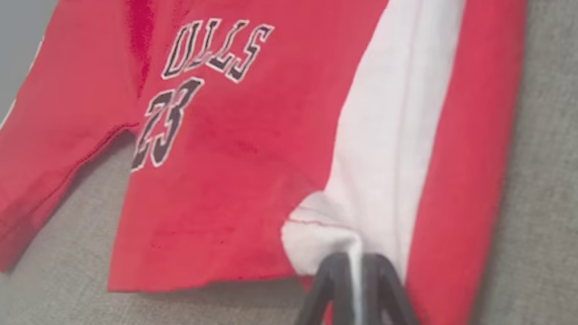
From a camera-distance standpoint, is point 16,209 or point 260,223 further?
point 16,209

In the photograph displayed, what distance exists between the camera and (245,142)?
0.145m

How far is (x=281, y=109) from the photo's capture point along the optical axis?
147 mm

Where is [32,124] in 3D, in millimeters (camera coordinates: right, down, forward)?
(-114, -16, 245)

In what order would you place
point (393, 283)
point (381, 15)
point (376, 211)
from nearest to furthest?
point (393, 283)
point (376, 211)
point (381, 15)

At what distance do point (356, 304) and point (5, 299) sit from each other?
0.186 metres

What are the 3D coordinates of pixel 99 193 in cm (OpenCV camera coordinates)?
(-7.5, 1.3, 21.2)

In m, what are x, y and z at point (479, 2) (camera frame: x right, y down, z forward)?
(0.049, -0.042, 0.128)

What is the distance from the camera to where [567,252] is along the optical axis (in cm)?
10.1

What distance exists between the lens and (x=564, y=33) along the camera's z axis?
127mm

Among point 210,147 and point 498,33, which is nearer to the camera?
point 498,33

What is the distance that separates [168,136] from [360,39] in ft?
0.207

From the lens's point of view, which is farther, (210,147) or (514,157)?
(210,147)

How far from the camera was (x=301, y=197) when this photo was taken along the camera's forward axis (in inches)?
4.92

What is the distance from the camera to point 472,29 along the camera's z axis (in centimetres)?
12.5

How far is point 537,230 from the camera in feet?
0.349

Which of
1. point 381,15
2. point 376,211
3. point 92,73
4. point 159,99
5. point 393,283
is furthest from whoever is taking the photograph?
point 92,73

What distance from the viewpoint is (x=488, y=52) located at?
122 millimetres

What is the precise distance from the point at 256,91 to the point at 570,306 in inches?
4.02

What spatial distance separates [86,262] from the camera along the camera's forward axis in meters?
0.192

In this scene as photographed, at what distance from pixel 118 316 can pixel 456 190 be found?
0.391ft

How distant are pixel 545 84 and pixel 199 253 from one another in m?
0.101

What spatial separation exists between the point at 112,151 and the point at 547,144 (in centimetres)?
17.1
